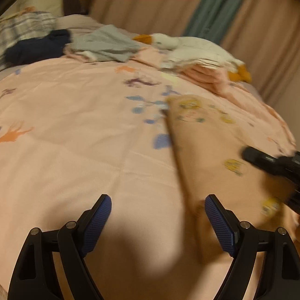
Question: Which is at a greater distance from the camera, the grey garment at (107, 46) or pixel (250, 111)?
Answer: pixel (250, 111)

Question: the depth at the bed at (67, 138)? (Unit: inches) Number only.
Answer: 6.2

Question: how far is it the bed at (67, 138) to the grey garment at (107, 46)
(Unit: inches) Number only.
Answer: 18.3

Question: So how far away from us is pixel (161, 164) in this picture? (Unit: inches) Number only.
Answer: 6.9

Question: How far from the camera would you say pixel (72, 164) is? (Unit: inches) Number only.
Answer: 5.4

Question: Estimate the distance between the camera and pixel (195, 252). (Unit: inches) Number only.
Answer: 4.3

